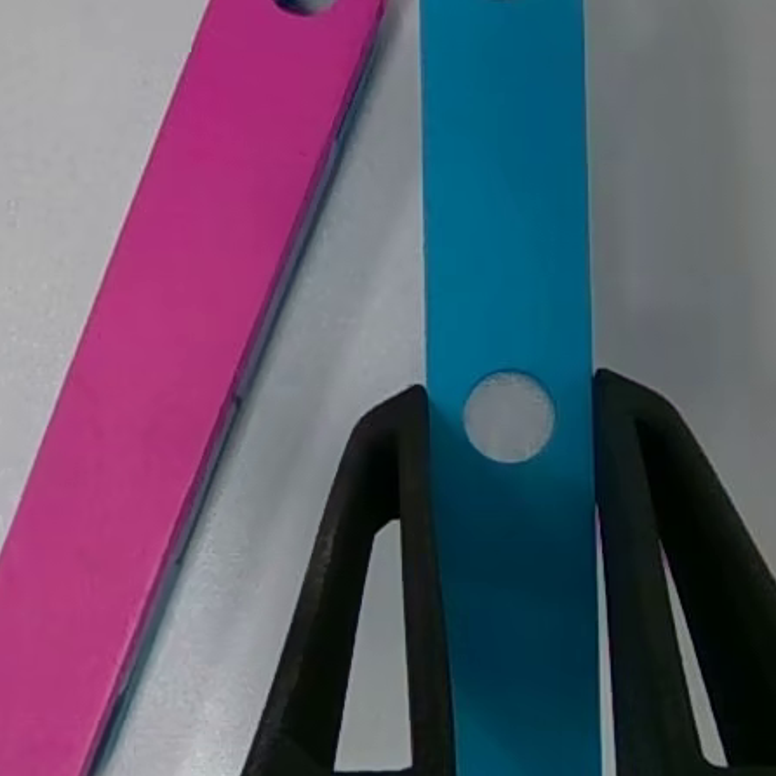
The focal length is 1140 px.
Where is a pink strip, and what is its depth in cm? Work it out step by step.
Pixel: (270, 75)
Edge pixels: (72, 365), (225, 423)
Size in pixels = √((225 - 72)² + (423 - 365)²) = 164 px
Real size ≈ 2.0 cm
Distance from the camera = focal length · real size / size in pixels = 1140 · 2.0 / 164 = 13.9 cm
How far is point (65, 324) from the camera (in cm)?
15.1
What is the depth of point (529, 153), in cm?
12.6
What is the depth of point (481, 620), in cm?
12.7
